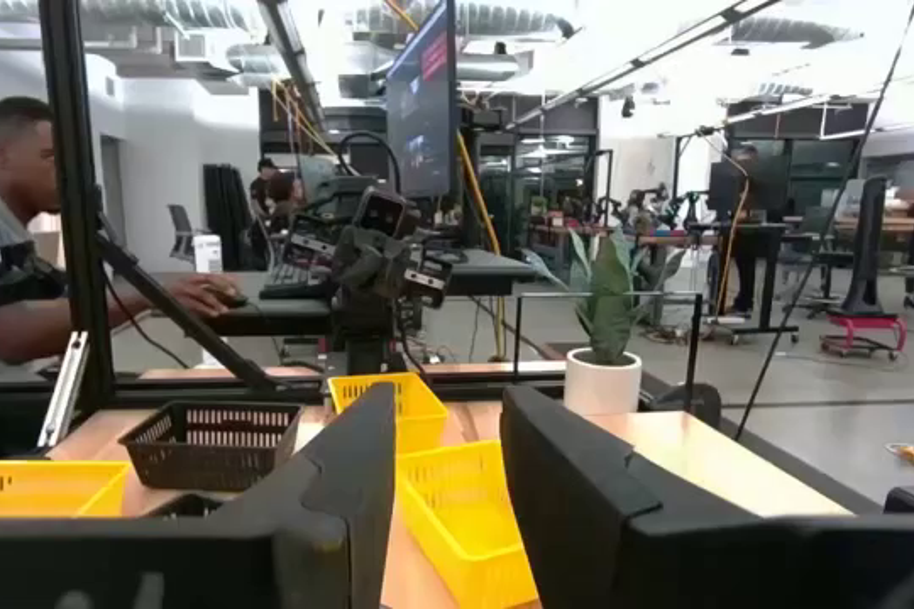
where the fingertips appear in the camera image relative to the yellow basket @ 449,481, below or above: above
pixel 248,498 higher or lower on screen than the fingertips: lower
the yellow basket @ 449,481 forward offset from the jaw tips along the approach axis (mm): 308
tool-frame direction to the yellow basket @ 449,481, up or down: down
